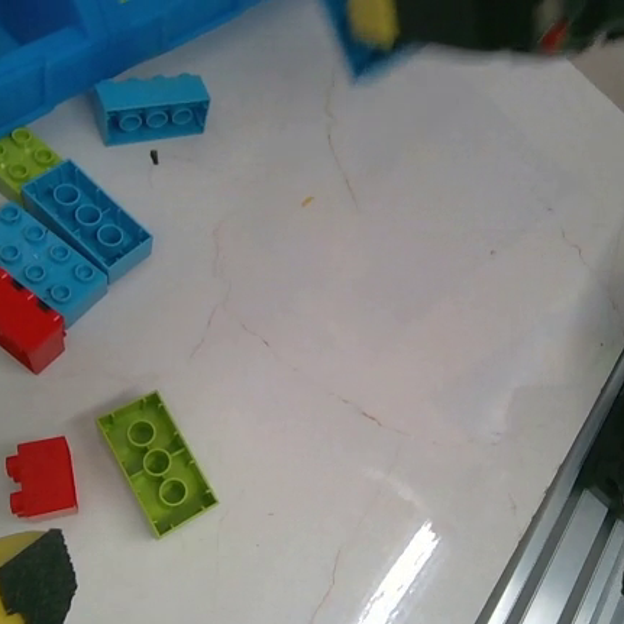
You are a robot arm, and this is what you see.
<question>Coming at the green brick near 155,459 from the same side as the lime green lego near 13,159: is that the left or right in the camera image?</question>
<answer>left</answer>
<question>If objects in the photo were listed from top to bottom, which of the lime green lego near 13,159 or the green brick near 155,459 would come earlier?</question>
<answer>the lime green lego</answer>
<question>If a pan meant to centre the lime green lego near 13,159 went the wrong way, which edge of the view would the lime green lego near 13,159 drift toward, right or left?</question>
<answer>left</answer>
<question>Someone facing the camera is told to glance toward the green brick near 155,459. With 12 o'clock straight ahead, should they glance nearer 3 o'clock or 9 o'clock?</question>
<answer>3 o'clock</answer>
